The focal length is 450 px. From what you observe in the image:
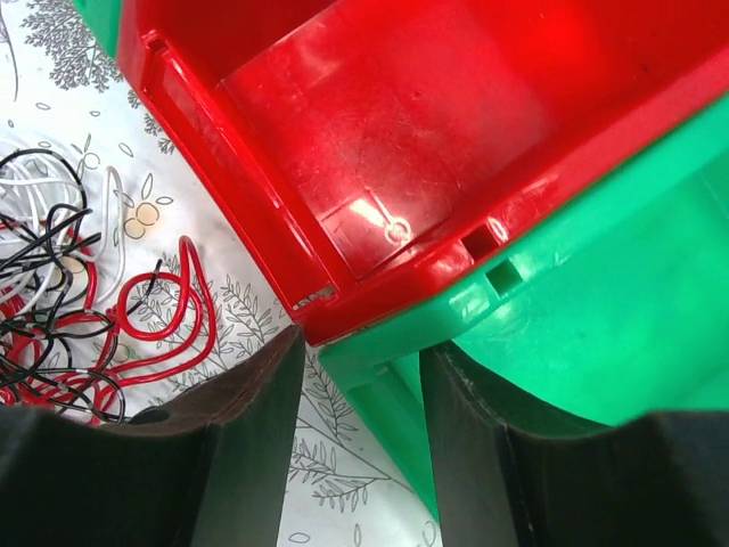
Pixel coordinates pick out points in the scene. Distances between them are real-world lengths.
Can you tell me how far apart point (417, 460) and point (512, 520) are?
0.322 ft

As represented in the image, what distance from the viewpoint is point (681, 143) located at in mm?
108

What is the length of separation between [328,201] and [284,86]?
5.0 centimetres

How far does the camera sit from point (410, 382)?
0.15m

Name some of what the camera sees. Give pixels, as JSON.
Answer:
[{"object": "cables", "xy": [80, 308]}]

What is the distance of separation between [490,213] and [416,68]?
4.05 inches

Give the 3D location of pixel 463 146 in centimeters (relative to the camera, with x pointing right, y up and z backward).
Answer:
(4.0, 5.4, -18.2)

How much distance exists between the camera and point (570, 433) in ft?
0.21

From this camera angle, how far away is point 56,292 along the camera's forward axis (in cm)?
18.3

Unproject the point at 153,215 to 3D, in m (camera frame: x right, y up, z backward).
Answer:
(-0.087, 0.026, -0.183)

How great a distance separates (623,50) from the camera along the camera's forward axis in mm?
177

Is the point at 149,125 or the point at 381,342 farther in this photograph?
the point at 149,125

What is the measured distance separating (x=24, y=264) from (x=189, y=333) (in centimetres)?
7.2

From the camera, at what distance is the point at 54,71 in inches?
7.12

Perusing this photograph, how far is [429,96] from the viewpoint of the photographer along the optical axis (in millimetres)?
182

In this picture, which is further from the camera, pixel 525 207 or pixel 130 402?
pixel 130 402

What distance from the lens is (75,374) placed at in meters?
0.18

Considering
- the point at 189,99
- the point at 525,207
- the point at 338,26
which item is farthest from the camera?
the point at 338,26
